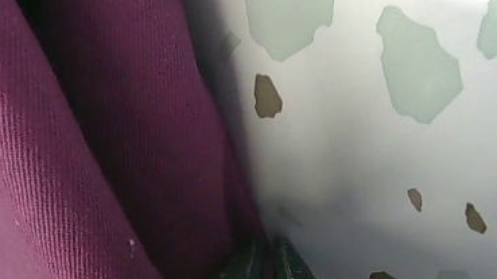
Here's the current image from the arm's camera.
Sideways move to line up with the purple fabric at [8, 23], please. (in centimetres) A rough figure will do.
Left: 4 centimetres.
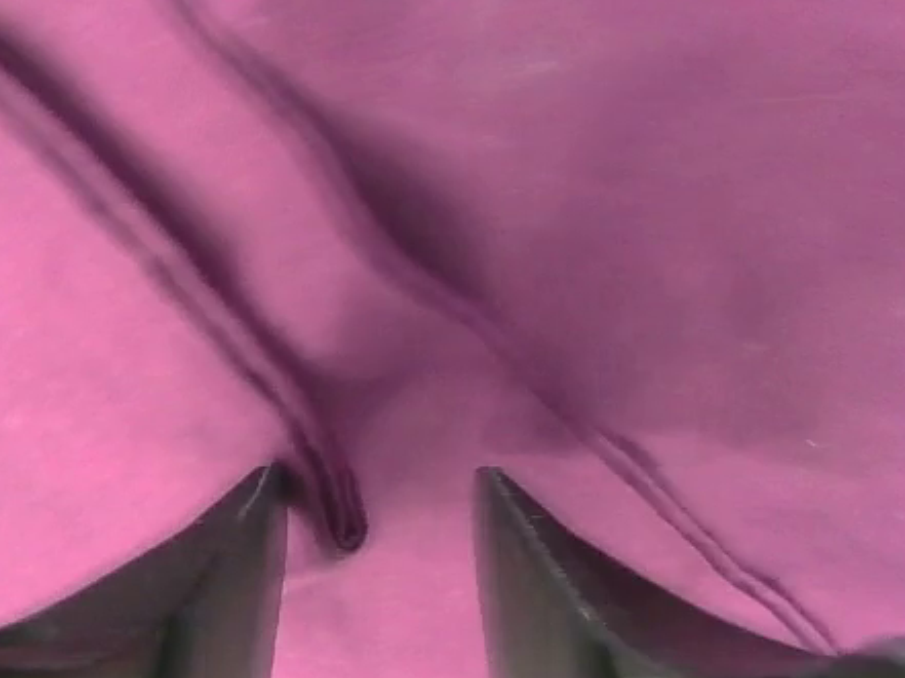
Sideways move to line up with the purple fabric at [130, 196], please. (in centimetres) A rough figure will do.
Left: 5 centimetres.
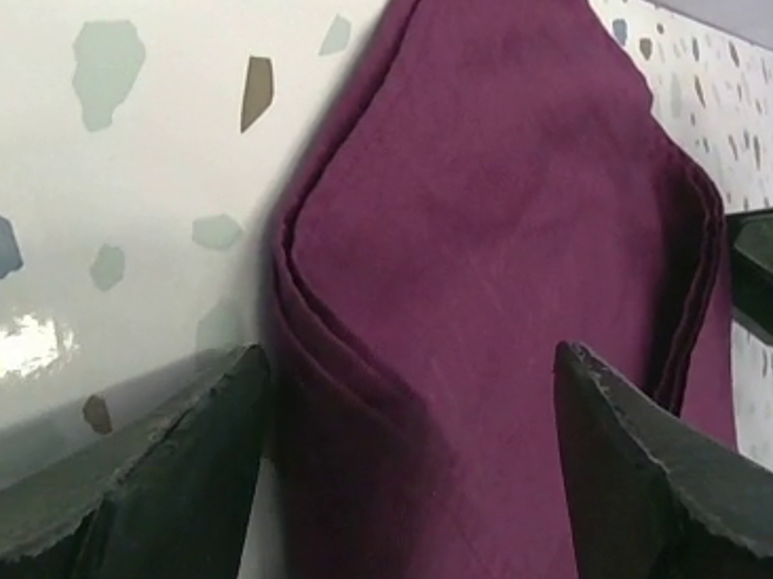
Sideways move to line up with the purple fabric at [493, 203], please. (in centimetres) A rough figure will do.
Right: 2 centimetres.
